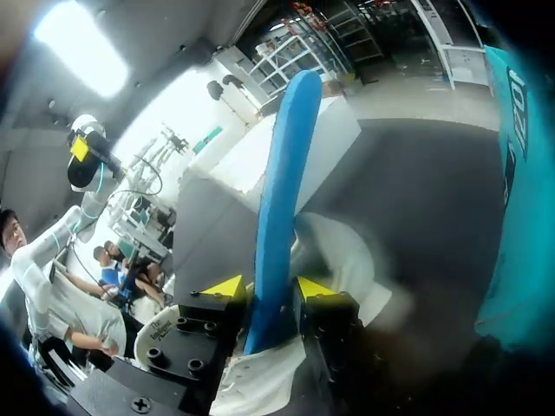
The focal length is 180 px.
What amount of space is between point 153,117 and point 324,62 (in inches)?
150.50

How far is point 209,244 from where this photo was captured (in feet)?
1.585

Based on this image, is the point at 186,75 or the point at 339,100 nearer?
the point at 339,100

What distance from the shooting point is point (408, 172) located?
0.702ft

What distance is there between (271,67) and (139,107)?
3.346 metres

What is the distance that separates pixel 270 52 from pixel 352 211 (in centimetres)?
418.9

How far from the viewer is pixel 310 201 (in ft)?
1.061

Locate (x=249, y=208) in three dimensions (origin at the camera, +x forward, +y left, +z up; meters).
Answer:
(0.458, 0.056, 0.002)

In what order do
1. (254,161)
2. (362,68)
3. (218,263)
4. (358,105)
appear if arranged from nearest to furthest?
(254,161) → (218,263) → (358,105) → (362,68)

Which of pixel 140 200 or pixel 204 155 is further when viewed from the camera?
pixel 140 200

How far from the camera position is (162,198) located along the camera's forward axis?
11.990 feet

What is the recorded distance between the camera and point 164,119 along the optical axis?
3.396 metres

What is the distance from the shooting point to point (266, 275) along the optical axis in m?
0.092

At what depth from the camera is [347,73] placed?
2341 millimetres

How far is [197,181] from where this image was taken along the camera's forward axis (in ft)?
4.209

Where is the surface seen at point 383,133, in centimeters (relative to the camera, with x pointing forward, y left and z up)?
(29.9, -22.8, 15.5)

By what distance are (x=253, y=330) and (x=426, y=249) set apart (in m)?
0.188

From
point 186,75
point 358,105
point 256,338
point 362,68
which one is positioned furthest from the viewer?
point 186,75

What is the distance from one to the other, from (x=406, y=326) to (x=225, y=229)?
449 mm

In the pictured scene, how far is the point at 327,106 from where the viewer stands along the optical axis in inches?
11.77

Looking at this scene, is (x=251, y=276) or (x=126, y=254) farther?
(x=126, y=254)

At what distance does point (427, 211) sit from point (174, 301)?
23.30 inches

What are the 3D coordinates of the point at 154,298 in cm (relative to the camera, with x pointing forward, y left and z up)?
(193.3, 161.6, -123.7)
